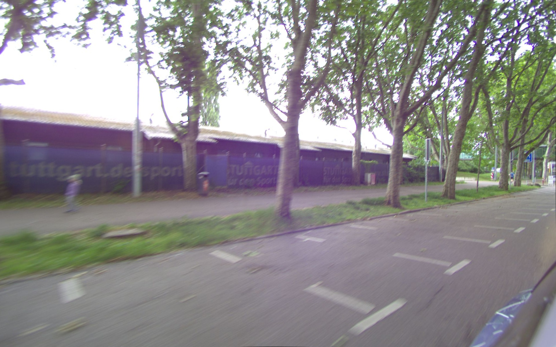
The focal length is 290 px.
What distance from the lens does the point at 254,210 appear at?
945cm

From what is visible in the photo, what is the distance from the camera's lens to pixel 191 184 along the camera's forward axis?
1427 cm

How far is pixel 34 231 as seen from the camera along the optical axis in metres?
6.22

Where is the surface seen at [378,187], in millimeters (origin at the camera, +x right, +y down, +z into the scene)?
(8249, 1329, 22754)

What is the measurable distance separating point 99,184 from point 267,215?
338 inches

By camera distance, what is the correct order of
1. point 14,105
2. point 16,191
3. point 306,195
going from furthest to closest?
point 14,105, point 306,195, point 16,191

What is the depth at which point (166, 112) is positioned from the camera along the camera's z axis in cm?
1446

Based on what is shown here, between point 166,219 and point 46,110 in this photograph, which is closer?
point 166,219

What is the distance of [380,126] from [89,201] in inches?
1535

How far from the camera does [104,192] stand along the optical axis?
42.3ft

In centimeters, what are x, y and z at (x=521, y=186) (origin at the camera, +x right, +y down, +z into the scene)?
(2509, 165, 2922)

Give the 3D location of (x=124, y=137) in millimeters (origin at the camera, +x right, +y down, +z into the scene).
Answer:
(-9422, -1954, 18064)

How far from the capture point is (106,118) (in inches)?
774

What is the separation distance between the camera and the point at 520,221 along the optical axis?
9.00 meters

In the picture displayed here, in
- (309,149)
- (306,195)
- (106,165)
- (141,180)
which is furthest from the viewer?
(309,149)

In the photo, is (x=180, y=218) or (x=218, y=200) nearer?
(x=180, y=218)

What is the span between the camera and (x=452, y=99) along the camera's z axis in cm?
3951

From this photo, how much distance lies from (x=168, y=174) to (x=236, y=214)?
22.5ft

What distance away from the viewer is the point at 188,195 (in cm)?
1340

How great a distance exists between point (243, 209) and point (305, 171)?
12.4m

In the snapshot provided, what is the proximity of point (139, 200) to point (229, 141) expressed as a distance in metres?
11.7

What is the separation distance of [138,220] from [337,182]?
18273 mm

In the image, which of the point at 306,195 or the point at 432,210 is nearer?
the point at 432,210
